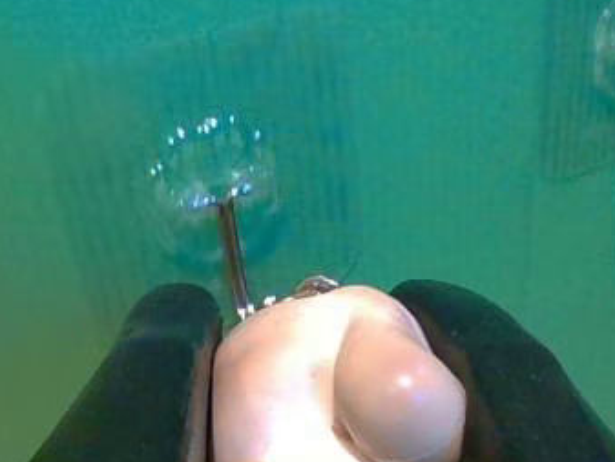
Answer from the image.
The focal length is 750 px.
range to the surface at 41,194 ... 11.7 cm
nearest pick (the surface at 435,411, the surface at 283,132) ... the surface at 435,411
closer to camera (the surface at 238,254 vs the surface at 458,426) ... the surface at 458,426
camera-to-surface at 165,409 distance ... 6.7 cm
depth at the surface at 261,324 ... 8.7 cm
